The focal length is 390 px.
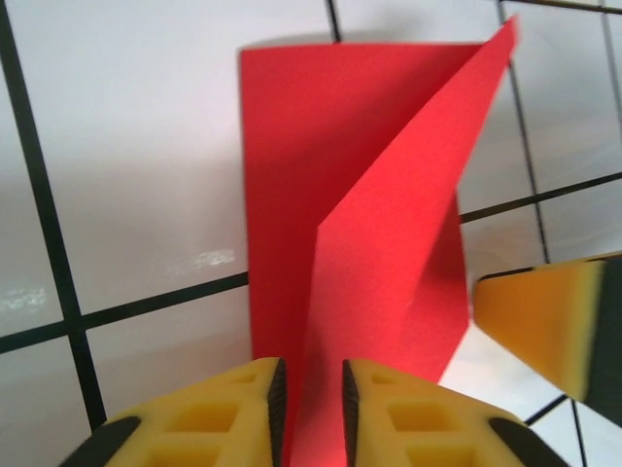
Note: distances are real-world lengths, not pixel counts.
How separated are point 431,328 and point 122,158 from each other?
12.3 centimetres

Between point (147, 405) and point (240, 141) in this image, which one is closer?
point (147, 405)

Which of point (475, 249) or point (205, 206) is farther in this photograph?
point (475, 249)

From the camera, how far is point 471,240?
0.546 feet

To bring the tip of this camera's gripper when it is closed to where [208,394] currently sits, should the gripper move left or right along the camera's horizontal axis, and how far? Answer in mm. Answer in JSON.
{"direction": "left", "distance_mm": 21}

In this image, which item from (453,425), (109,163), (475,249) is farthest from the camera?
(475,249)

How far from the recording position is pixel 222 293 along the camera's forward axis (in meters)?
0.115

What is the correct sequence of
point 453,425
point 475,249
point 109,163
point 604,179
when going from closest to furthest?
point 453,425 → point 109,163 → point 475,249 → point 604,179

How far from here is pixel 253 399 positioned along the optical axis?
2.79 inches

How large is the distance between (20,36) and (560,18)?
24.8cm

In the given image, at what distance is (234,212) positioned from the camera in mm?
119

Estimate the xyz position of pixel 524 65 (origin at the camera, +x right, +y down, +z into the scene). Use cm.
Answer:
(10.8, -8.5, 19.1)

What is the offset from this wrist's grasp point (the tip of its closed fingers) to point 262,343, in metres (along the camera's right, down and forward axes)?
(-0.016, -0.001, 0.026)

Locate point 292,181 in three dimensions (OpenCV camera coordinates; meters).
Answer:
(-0.006, -0.018, 0.127)

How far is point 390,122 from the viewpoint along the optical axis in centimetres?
14.6

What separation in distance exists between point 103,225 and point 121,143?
0.91 inches

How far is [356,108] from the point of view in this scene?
140mm

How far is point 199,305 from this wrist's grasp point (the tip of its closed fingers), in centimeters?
4.1

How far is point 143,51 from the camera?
0.109 metres

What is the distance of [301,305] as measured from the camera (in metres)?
0.126

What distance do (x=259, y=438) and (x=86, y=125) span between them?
0.090m

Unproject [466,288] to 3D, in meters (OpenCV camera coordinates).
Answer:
(0.066, 0.022, 0.160)

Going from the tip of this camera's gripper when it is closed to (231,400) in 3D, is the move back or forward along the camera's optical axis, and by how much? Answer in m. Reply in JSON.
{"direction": "back", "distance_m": 0.022}

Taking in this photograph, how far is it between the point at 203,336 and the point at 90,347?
2.9cm

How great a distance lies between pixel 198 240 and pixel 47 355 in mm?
47

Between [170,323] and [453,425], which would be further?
[170,323]

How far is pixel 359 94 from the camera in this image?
5.54 inches
